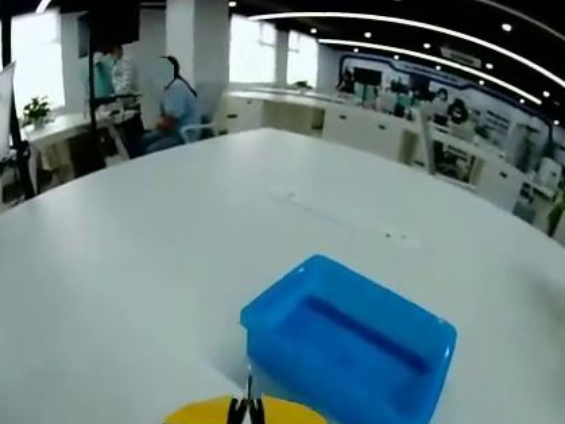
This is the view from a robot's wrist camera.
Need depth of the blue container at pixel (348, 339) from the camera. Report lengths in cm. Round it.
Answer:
26 cm
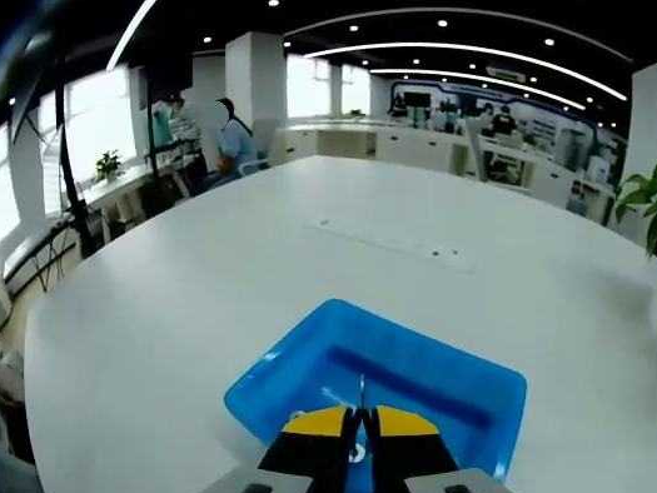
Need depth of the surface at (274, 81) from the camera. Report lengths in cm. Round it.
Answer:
331 cm
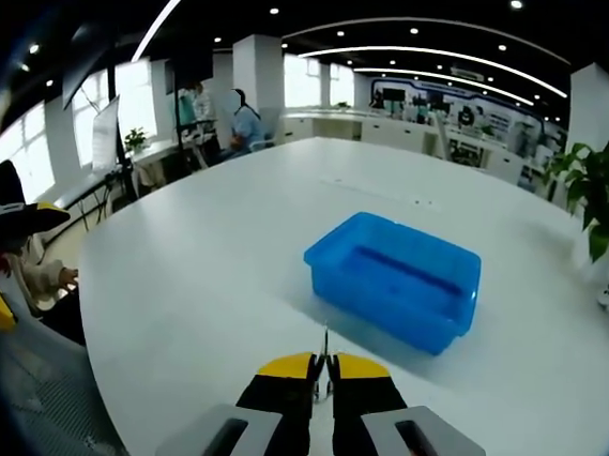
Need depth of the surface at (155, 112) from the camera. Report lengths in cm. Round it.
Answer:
310 cm
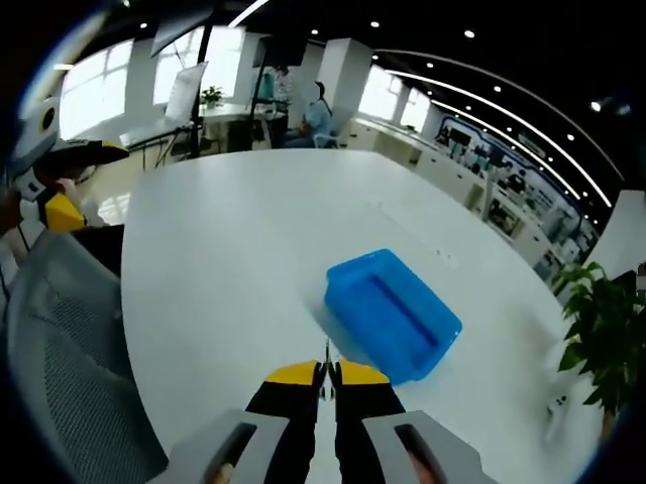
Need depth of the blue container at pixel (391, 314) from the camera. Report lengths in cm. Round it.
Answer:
30 cm
